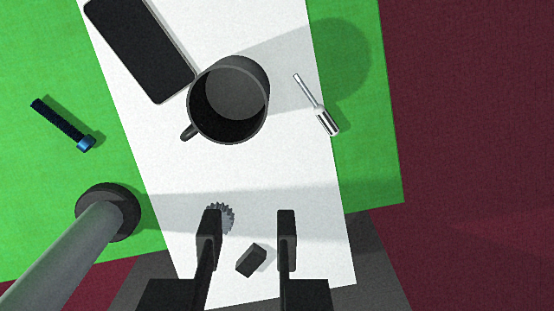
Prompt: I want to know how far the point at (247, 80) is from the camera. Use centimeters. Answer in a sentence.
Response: From the lens, the point at (247, 80) is about 50.6 cm away.

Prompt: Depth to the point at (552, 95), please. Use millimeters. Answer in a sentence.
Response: The point at (552, 95) appears at a camera distance of 1127 mm.

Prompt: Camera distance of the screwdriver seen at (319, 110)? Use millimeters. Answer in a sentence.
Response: The screwdriver seen at (319, 110) lies at roughly 507 mm from the camera.

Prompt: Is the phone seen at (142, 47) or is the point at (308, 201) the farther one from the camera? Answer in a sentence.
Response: In terms of distance to the camera, between the phone seen at (142, 47) and the point at (308, 201) the larger belongs to the point at (308, 201).

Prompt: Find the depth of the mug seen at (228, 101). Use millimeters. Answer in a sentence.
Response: The z-distance from the camera to the mug seen at (228, 101) is 516 mm.

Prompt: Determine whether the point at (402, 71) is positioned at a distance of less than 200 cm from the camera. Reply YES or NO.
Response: YES

